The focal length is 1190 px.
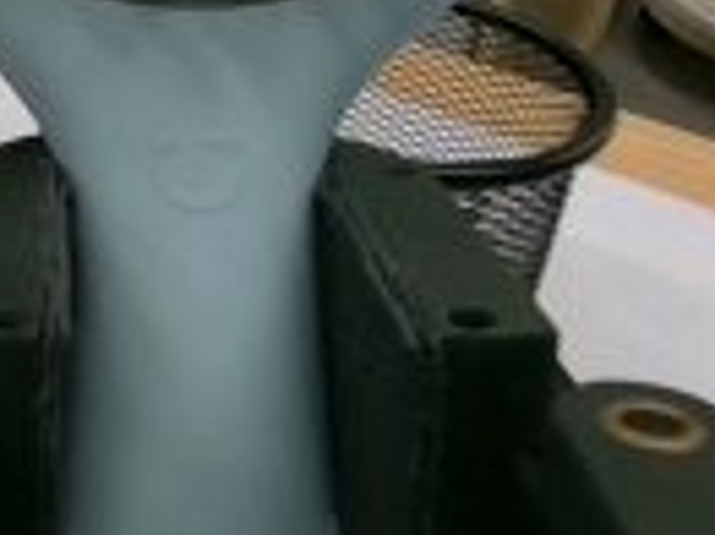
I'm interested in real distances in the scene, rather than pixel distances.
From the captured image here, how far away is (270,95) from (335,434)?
0.088 ft

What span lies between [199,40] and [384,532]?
38mm

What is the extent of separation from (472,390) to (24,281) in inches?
1.15

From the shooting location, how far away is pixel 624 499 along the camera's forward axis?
0.070 meters

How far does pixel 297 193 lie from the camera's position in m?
0.094

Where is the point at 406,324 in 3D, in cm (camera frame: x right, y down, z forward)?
(0.3, 0.4, 8.0)

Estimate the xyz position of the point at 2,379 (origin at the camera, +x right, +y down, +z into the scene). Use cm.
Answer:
(-2.2, 0.7, 7.1)

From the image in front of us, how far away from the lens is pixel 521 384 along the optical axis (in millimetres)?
79

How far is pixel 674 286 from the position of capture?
1.277 feet

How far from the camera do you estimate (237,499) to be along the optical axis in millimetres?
91

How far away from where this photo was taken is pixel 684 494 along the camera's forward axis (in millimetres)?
71

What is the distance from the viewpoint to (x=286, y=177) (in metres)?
0.093

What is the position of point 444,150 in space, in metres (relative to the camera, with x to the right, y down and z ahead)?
(0.019, -0.028, 0.286)

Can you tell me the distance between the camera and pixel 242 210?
91 millimetres

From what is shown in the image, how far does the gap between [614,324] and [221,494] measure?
286 mm

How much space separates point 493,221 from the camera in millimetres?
240
